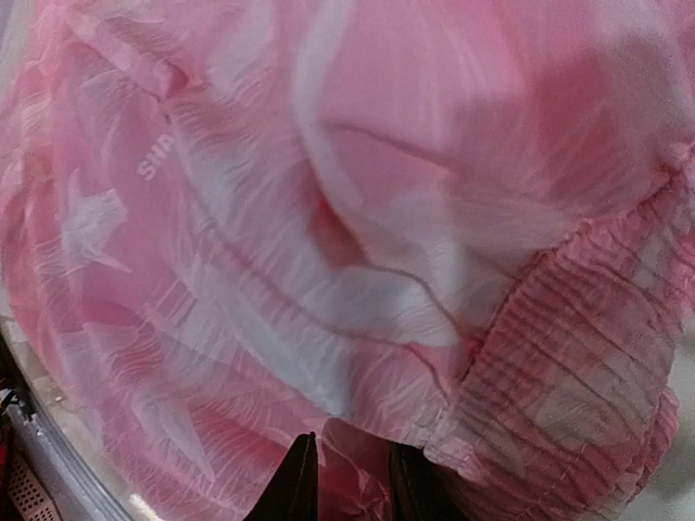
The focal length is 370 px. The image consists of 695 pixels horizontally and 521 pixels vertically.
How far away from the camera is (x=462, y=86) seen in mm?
80

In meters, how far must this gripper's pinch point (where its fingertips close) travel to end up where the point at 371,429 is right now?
0.009

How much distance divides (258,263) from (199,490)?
0.340 feet

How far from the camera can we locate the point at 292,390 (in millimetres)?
108

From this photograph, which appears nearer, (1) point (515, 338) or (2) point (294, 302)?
(1) point (515, 338)

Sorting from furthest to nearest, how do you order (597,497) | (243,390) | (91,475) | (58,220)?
(91,475), (58,220), (243,390), (597,497)

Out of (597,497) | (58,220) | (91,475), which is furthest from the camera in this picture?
(91,475)

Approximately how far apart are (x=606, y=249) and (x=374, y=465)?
80 millimetres

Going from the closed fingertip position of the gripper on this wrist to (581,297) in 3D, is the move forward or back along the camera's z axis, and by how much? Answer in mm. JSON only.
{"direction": "back", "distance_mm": 22}

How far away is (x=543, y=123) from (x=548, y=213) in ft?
0.07

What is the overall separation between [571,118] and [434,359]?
0.07 m

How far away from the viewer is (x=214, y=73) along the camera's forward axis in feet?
0.35

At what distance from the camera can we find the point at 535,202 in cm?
7.7

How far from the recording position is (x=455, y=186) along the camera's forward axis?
0.08 m

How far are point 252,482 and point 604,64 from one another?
0.17 meters

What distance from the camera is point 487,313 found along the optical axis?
8.4 centimetres

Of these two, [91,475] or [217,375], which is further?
[91,475]

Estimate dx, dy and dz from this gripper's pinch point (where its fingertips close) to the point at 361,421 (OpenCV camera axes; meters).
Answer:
(0.002, -0.008, 0.001)

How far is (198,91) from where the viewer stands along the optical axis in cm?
11.0

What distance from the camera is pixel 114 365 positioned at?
146mm

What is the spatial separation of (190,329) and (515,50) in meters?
0.13

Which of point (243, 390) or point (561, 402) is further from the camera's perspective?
point (243, 390)

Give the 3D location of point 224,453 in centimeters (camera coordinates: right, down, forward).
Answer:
(-4.6, 7.2, 12.0)

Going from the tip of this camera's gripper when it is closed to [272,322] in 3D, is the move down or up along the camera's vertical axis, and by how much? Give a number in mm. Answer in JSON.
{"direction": "up", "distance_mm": 34}

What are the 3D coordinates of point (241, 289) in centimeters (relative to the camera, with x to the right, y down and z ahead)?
(-3.2, 0.9, 10.8)

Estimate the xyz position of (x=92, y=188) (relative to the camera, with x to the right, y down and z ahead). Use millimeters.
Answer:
(-123, -34, 146)

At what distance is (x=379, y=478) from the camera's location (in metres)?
0.09
